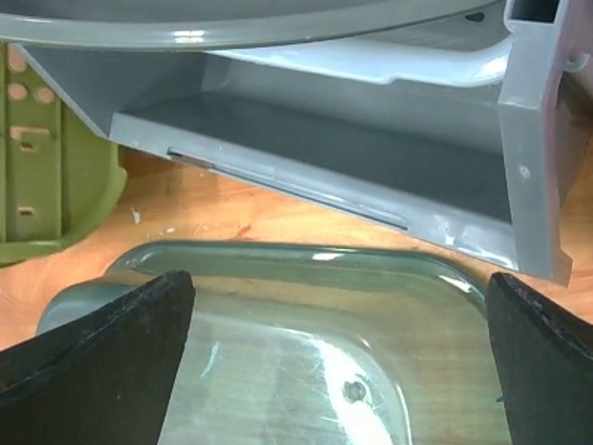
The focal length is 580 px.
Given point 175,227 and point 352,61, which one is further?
point 175,227

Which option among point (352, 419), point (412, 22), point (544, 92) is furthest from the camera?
point (352, 419)

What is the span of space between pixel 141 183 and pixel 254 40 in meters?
0.323

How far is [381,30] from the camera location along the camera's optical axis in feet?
0.614

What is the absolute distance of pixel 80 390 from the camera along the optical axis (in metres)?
0.098

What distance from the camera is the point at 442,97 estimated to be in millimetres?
331

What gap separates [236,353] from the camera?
0.434m

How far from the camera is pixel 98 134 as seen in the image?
0.381m

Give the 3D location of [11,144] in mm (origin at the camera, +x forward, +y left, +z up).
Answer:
(383, 179, 49)

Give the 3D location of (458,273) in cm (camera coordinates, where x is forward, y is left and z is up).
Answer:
(33.0, -9.5, -3.0)

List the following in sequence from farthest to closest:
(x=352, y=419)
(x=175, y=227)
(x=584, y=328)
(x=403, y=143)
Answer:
(x=175, y=227) > (x=352, y=419) > (x=403, y=143) > (x=584, y=328)

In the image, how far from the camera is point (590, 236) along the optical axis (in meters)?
0.288

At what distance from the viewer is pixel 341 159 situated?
0.303 meters

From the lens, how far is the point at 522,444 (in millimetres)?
116

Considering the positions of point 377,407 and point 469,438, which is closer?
point 377,407

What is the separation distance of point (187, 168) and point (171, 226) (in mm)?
49

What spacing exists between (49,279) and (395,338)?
36.2 cm

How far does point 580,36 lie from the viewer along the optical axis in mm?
158

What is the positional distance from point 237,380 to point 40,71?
0.244 metres

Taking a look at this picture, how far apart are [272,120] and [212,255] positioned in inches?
4.88

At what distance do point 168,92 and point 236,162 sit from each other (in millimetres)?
118

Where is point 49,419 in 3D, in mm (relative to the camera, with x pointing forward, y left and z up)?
(90, 36, -29)

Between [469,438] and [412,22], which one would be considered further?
[469,438]
